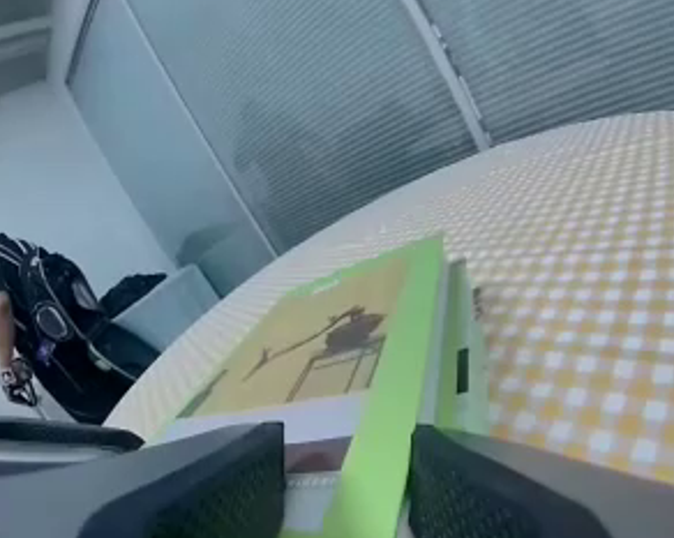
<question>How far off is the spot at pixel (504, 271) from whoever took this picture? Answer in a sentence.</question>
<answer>It's roughly 0.283 m from the lens.</answer>
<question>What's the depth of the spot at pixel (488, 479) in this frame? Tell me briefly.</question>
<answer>About 0.072 m.</answer>
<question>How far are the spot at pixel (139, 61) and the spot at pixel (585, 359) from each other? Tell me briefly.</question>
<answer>Close to 2.013 m.</answer>
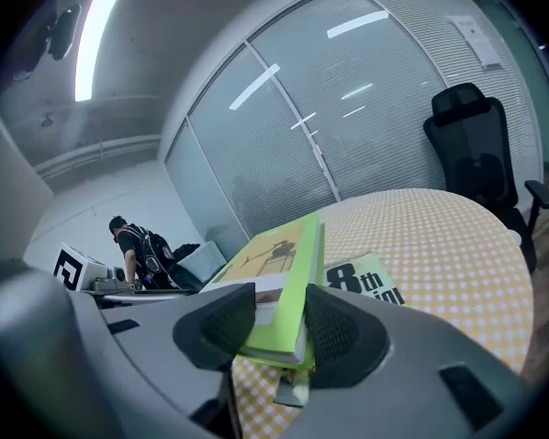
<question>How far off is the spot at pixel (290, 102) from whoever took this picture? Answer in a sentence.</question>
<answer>It's roughly 0.826 m from the lens.</answer>
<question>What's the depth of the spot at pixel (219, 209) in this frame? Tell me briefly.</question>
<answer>About 1.669 m.</answer>
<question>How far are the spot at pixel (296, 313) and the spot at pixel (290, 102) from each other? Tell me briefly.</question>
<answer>Close to 1.184 m.</answer>
